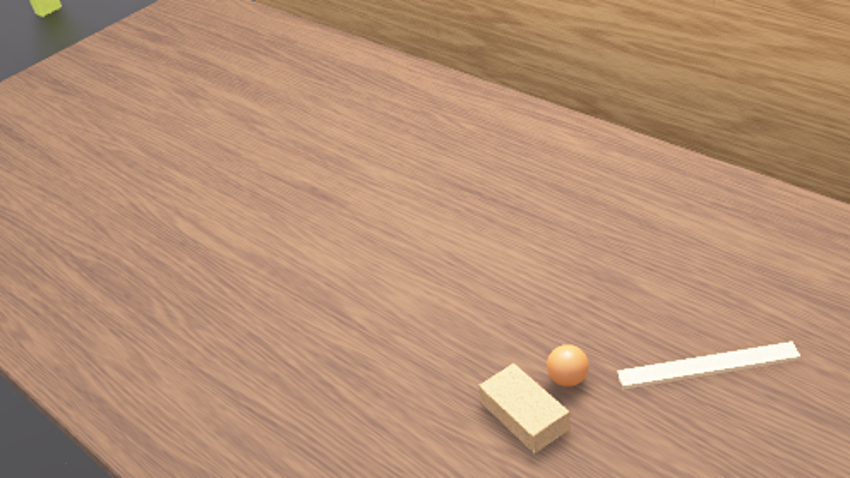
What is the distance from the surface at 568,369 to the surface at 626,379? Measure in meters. 0.06
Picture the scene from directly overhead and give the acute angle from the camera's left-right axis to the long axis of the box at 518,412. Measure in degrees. 55
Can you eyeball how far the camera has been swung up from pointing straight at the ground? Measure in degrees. 51
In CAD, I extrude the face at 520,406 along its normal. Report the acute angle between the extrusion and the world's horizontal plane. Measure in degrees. 89
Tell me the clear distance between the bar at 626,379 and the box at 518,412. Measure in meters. 0.07
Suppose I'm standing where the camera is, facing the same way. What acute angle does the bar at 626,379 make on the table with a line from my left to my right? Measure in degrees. 5
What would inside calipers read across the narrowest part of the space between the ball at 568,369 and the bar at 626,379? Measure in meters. 0.03
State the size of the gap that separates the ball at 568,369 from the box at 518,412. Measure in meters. 0.02
